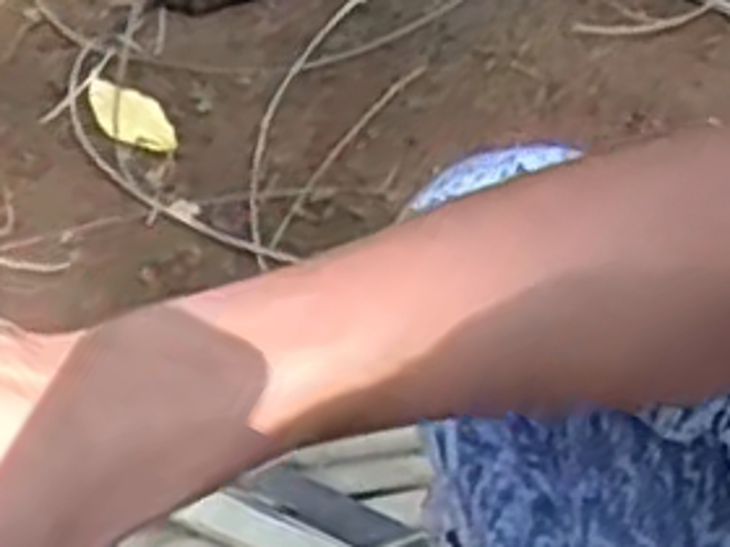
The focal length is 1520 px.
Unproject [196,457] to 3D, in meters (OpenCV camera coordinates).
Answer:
(-0.044, 0.048, 0.403)

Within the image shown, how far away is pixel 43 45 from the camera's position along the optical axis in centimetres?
123.8

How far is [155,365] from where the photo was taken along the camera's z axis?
0.415 metres

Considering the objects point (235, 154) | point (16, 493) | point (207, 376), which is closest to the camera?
point (16, 493)

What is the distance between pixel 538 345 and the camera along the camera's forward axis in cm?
43.5

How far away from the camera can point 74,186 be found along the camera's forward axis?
113.0 cm

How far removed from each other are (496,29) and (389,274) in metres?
0.813

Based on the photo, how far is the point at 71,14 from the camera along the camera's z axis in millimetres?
1252

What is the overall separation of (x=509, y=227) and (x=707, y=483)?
0.138 m

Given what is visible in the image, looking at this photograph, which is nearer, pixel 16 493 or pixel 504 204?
pixel 16 493

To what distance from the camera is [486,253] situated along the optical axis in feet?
1.432

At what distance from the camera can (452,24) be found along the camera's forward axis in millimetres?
1220

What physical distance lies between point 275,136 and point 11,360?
0.773 m

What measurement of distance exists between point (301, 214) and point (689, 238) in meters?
0.676

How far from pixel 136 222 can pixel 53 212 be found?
6.3cm

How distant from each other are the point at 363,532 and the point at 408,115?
368 millimetres

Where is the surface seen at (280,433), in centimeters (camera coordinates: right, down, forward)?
(-2.2, 4.2, 40.9)

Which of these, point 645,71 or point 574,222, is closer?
point 574,222

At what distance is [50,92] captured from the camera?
3.930ft

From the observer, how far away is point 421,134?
44.95 inches

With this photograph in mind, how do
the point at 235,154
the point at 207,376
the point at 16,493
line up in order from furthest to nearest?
the point at 235,154, the point at 207,376, the point at 16,493

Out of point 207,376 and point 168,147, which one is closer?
point 207,376

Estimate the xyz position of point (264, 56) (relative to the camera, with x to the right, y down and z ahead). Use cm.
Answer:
(-8.1, -17.5, 121.7)
